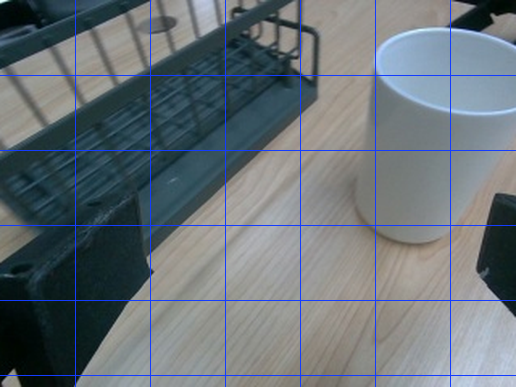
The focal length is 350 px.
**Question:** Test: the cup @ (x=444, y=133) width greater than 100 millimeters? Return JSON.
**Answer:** {"estimate": false}

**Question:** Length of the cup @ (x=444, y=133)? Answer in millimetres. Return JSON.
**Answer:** {"estimate_mm": 117}

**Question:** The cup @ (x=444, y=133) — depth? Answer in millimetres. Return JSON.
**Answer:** {"estimate_mm": 146}

